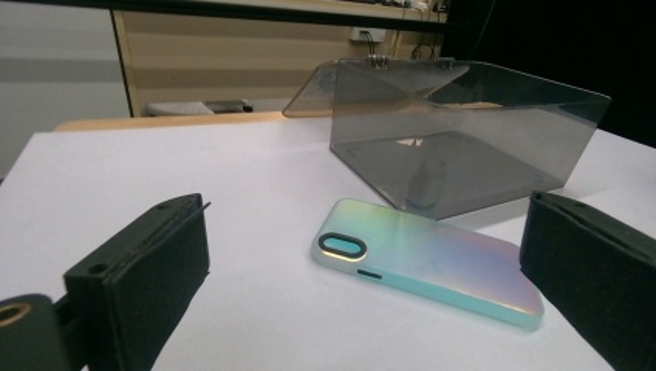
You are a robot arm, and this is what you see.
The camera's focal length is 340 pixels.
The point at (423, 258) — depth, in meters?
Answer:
0.226 meters or so.
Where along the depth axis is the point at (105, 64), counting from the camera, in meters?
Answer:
Estimated at 1.156 meters.
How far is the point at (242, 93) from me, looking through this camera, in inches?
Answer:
Approximately 57.6 inches.
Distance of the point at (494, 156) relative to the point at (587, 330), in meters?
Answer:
0.226 meters or so.
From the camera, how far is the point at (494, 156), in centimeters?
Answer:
27.5 centimeters, roughly.
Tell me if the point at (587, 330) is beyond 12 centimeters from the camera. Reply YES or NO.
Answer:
NO
